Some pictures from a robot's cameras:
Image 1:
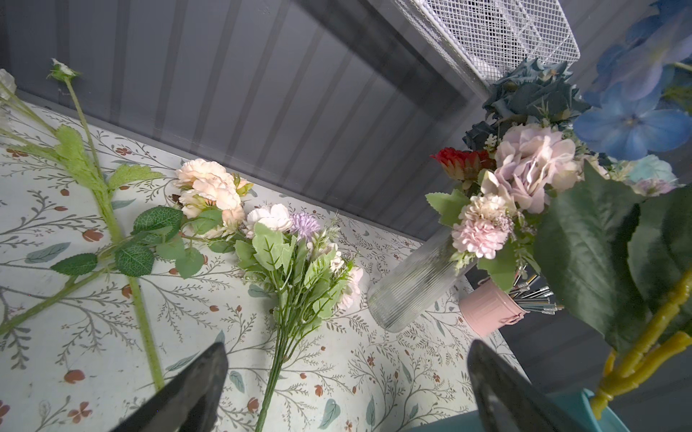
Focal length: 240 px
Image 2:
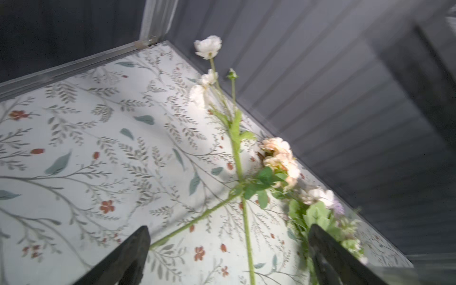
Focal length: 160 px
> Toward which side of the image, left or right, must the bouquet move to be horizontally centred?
Left.
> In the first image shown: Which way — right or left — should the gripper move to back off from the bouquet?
Left.
